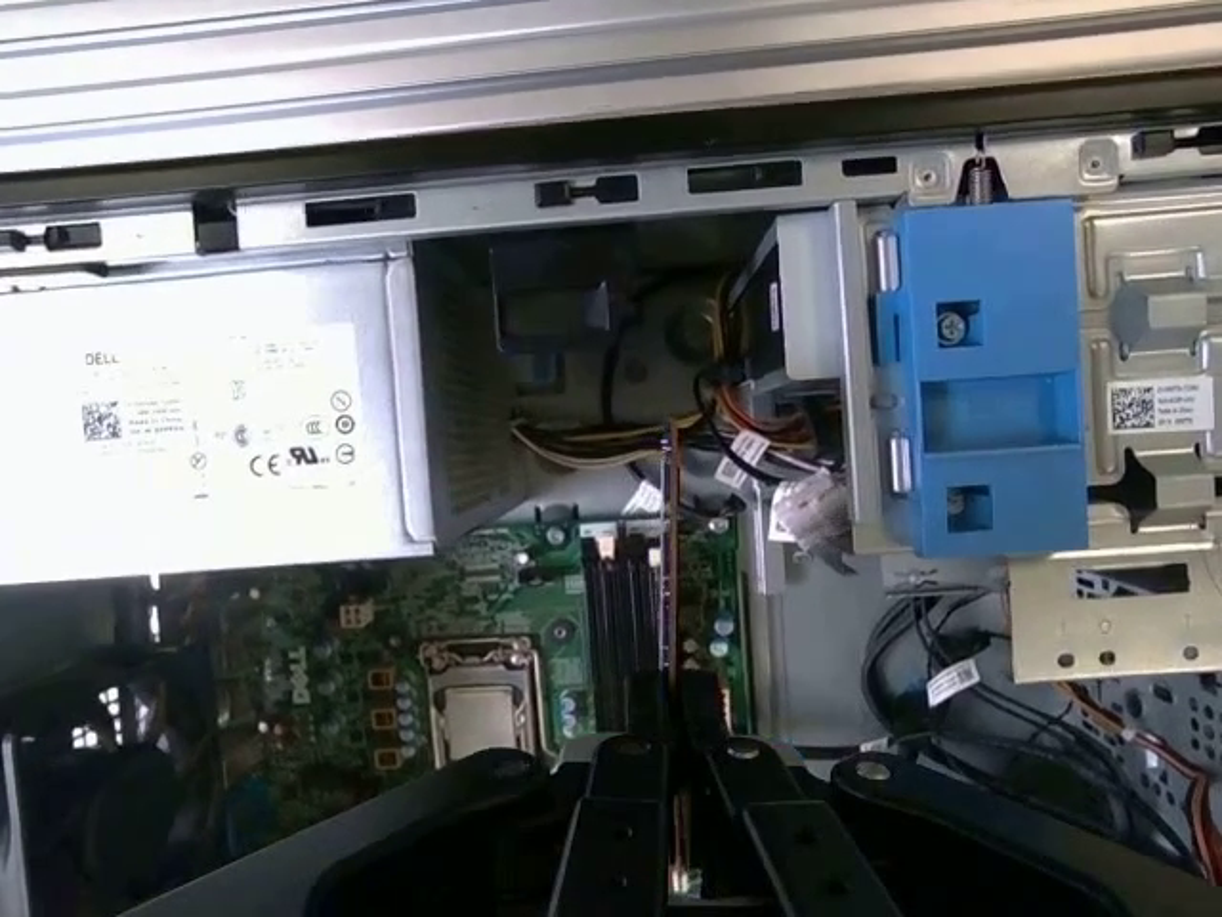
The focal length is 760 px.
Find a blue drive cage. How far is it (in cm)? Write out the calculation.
Position in the image: (978, 325)
Edge pixels: (972, 206), (987, 555)
Size in the image = √((987 - 972)² + (555 - 206)²) = 349 px
Actual size ≈ 8.1 cm
Depth = focal length × actual size / size in the image = 760 × 8.1 / 349 = 17.6 cm
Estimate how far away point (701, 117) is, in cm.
17.2
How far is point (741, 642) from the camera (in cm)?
33.7
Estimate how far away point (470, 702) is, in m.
0.34
